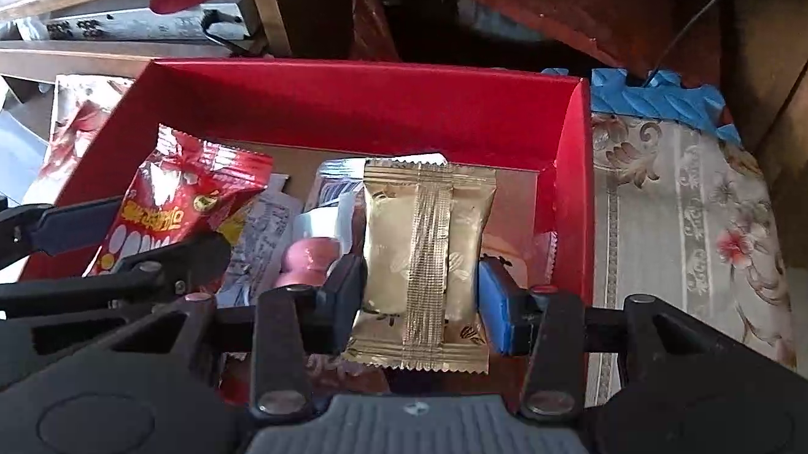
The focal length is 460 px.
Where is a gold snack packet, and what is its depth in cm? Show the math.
Pixel: (427, 211)
Opposite edges: (416, 368), (427, 164)
Size in the image = sqrt((427 - 416)**2 + (368 - 164)**2) = 204 px
Actual size ~ 6.6 cm
Distance = focal length * actual size / size in the image = 460 * 6.6 / 204 = 14.9 cm
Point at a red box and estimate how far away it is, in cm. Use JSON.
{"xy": [488, 118], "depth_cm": 25.1}
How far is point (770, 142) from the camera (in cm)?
32.4
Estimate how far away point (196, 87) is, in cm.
28.1
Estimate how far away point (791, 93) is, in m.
0.298
